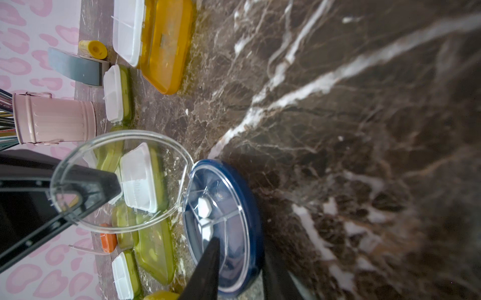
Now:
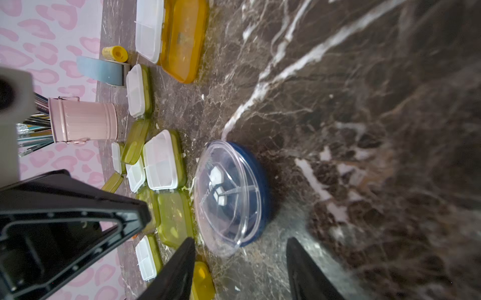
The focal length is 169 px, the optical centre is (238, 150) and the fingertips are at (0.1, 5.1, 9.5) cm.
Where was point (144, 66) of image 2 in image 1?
[123, 67]
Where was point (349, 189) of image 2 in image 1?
[358, 255]
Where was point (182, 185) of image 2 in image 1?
[162, 207]
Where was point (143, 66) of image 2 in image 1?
[122, 67]
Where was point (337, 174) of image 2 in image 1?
[344, 233]
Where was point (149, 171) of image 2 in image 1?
[125, 187]
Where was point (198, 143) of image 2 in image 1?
[181, 163]
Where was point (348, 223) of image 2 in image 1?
[355, 294]
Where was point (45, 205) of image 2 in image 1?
out of view
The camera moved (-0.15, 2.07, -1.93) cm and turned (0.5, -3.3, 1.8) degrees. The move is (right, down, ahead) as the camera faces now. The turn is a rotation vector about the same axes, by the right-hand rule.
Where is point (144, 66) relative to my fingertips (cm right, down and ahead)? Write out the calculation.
Match in image 1: (123, 67)
Lens distortion: small
Without the rotation = (123, 67) rotated by (-0.5, 3.3, -1.8) degrees = (135, 75)
Parallax in x = 135 - 144 = -9 px, too small to triangulate
Depth by eye ≈ 24.7 cm
Right of the camera ≈ -13.8 cm
Down from the camera ≈ -11.5 cm
Offset = (right, down, depth) - fingertips = (-13.8, -11.5, 24.7) - (0.1, 5.1, 9.5) = (-13.9, -16.6, 15.2) cm
Is that point where the fingertips would close? no
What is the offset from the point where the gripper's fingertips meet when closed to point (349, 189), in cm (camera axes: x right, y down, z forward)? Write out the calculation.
Match in image 1: (358, 255)
Lens distortion: small
Without the rotation = (358, 255) rotated by (-0.5, 3.3, -1.8) degrees = (378, 258)
Parallax in y = 258 - 189 = 69 px
Pixels from centre = 258 - 150 = 108 px
Depth = (focal length * move down - pixels from centre * move ahead) / parallax = (169 * 2.07 - 108 * (-1.93)) / 69 = (349.83 - (-208.44)) / 69 = 558.27 / 69 = 8.1 cm
Right of the camera = (x - centre x) * depth / focal length = (349 - 238) * 8.1 / 169 = 5.3 cm
Down from the camera = (y - centre y) * depth / focal length = (189 - 150) * 8.1 / 169 = 1.9 cm
Offset = (right, down, depth) - fingertips = (5.3, 1.9, 8.1) - (0.1, 5.1, 9.5) = (5.2, -3.2, -1.4) cm
Is that point where the fingertips would close? no
